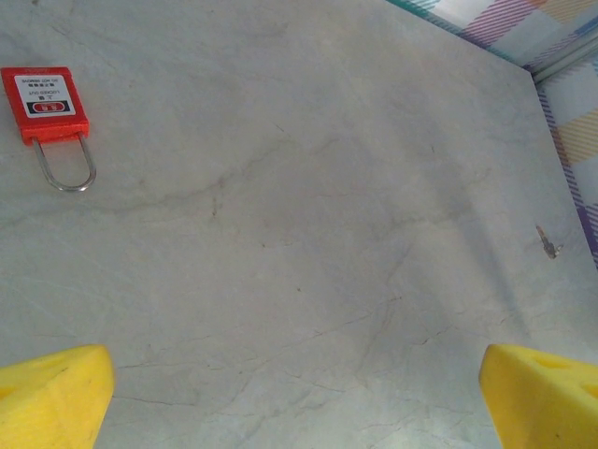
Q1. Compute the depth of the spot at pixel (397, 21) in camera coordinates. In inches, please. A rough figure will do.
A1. Approximately 21 in

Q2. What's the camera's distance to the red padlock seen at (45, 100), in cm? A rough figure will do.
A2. Approximately 24 cm

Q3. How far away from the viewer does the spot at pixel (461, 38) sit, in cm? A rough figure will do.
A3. Approximately 61 cm

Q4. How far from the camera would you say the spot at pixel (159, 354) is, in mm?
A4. Approximately 243 mm

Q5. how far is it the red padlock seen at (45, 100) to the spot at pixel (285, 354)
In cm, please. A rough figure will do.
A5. Approximately 24 cm

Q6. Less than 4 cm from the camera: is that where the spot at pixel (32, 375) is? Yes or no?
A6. No

